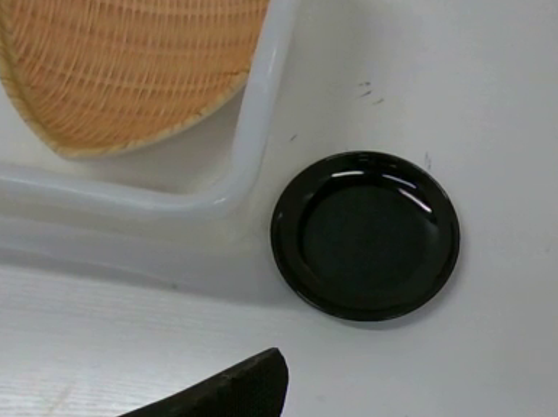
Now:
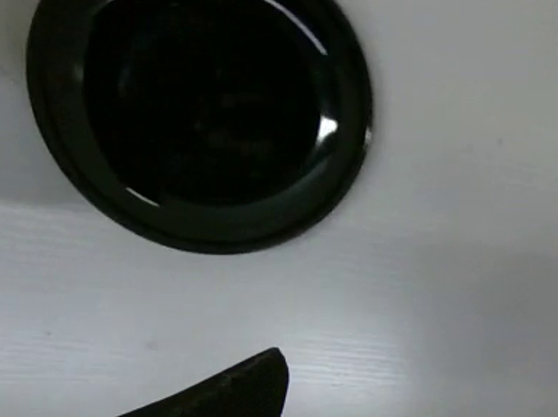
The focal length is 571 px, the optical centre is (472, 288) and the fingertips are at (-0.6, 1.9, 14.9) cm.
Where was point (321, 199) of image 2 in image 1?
[431, 280]
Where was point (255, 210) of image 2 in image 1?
[392, 290]
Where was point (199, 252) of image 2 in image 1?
[359, 321]
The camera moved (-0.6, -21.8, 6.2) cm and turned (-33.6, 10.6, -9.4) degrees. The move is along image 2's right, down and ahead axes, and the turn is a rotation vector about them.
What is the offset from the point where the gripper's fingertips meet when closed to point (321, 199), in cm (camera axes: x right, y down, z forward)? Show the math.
Same point in image 1: (431, 280)
Lens distortion: small
With the camera's turn undone = (431, 280) rotated by (33.6, -10.6, 9.4) degrees = (333, -130)
Shift in y = -130 - 199 = -329 px
Pixels from centre = -130 - 288 = -418 px
Depth = (focal length × move down - pixels from centre × move ahead) / shift = (571 × (-21.8) - (-418) × 6.2) / (-329) = (-12447.8 - (-2591.6)) / (-329) = -9856.2 / (-329) = 30.0 cm
Right of the camera = (x - centre x) × depth / focal length = (321 - 472) × 30.0 / 571 = -7.9 cm
Down from the camera = (y - centre y) × depth / focal length = (199 - 288) × 30.0 / 571 = -4.7 cm
Offset = (right, down, depth) - fingertips = (-7.9, -4.7, 30.0) - (-0.6, 1.9, 14.9) = (-7.3, -6.6, 15.1) cm
Between the fingers? no
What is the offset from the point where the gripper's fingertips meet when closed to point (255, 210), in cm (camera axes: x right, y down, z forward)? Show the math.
Same point in image 1: (392, 290)
Lens distortion: small
With the camera's turn undone = (392, 290) rotated by (33.6, -10.6, 9.4) degrees = (282, -127)
Shift in y = -127 - 210 = -337 px
Pixels from centre = -127 - 288 = -415 px
Depth = (focal length × move down - pixels from centre × move ahead) / shift = (571 × (-21.8) - (-415) × 6.2) / (-337) = (-12447.8 - (-2573)) / (-337) = -9874.8 / (-337) = 29.3 cm
Right of the camera = (x - centre x) × depth / focal length = (255 - 472) × 29.3 / 571 = -11.1 cm
Down from the camera = (y - centre y) × depth / focal length = (210 - 288) × 29.3 / 571 = -4.0 cm
Offset = (right, down, depth) - fingertips = (-11.1, -4.0, 29.3) - (-0.6, 1.9, 14.9) = (-10.5, -5.9, 14.4) cm
Between the fingers? no
